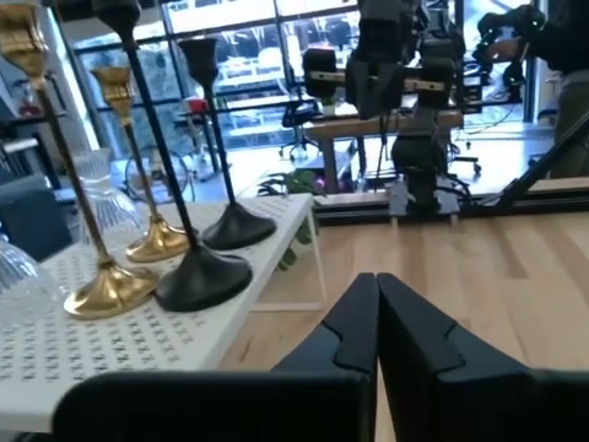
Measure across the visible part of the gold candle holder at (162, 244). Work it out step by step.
Actual size ≈ 16.2 cm
Edge pixels: (122, 67), (159, 259)
Size in the image = sqrt((159 - 122)^2 + (259 - 67)^2) = 196 px
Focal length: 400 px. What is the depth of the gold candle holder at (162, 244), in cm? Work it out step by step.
Distance from the camera = focal length * actual size / size in the image = 400 * 16.2 / 196 = 33.1 cm
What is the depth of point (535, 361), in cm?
39.5
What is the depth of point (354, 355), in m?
0.06
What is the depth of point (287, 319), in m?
0.51
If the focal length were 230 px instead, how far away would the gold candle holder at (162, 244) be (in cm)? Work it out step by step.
Distance from the camera = focal length * actual size / size in the image = 230 * 16.2 / 196 = 19.0 cm
